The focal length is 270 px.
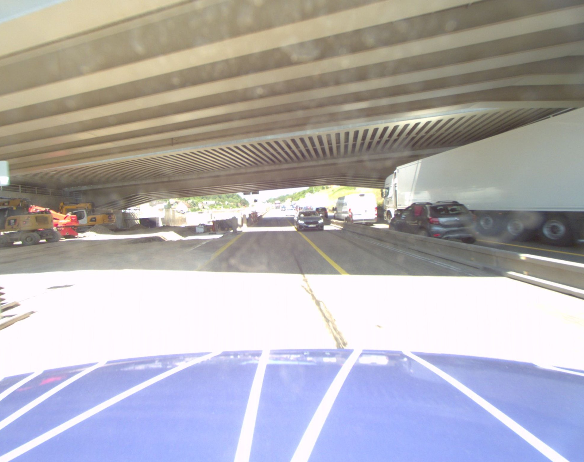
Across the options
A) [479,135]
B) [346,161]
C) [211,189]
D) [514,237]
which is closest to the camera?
[514,237]

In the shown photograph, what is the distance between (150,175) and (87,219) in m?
9.11

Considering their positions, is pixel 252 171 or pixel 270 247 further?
pixel 252 171

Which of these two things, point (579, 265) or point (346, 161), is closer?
point (579, 265)

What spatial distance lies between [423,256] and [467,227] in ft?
6.08

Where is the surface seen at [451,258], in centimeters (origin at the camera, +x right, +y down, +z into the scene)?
(407, 69, 757)

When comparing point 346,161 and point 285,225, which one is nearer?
point 285,225

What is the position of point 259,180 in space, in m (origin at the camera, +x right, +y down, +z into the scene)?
(-4.70, -6.82, 35.88)

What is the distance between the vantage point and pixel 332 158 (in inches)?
1170

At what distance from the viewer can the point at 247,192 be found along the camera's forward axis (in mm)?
46846

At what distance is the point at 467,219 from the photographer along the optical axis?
30.4 ft

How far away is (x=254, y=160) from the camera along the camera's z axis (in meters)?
27.5

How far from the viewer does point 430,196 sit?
15.4m

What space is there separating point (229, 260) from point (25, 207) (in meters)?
23.3

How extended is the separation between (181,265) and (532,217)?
11547 millimetres

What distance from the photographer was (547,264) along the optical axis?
7.49 meters

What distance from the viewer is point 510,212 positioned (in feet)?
34.7

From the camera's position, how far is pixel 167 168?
2842 cm

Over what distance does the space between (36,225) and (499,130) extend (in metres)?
37.8

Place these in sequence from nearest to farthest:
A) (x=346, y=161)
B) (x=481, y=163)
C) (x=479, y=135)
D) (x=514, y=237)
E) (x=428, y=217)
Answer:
1. (x=428, y=217)
2. (x=481, y=163)
3. (x=514, y=237)
4. (x=479, y=135)
5. (x=346, y=161)

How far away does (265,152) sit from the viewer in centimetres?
2415

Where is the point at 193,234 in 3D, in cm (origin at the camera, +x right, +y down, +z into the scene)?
(-1128, 39, 2962)

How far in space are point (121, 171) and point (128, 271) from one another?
2567 centimetres
